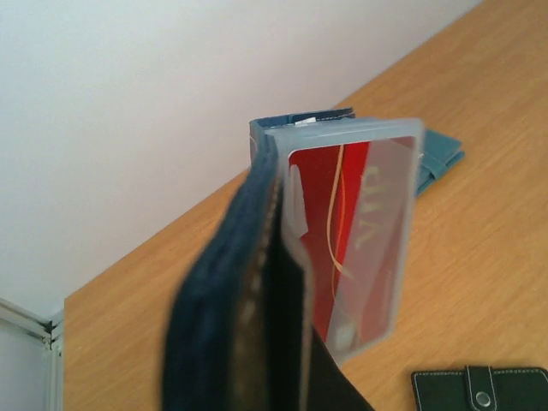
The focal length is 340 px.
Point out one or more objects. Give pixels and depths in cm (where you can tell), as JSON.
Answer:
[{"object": "teal wallet", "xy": [438, 157], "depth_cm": 44.8}, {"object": "clear pocket", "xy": [355, 232]}]

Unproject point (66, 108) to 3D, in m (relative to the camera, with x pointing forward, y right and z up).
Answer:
(0.457, -0.282, 0.130)

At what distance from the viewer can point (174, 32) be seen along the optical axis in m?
0.471

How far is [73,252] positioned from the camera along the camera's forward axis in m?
0.571

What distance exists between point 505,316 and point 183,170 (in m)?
0.492

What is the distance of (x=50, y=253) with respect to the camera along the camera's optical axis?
55.4 centimetres

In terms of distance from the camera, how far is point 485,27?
0.634m

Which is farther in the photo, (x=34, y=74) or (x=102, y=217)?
(x=102, y=217)

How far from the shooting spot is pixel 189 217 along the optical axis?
24.25 inches

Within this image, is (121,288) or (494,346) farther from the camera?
(121,288)

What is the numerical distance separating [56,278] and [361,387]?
0.532 meters

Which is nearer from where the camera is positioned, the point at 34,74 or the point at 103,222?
the point at 34,74

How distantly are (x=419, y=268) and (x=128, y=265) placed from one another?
47.8cm

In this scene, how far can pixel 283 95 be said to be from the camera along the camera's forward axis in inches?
23.71

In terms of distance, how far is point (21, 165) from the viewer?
46.9 cm

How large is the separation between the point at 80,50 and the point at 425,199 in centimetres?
49.3

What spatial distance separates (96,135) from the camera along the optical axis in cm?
49.3

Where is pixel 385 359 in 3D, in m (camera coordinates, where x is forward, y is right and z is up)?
(0.338, 0.116, -0.158)
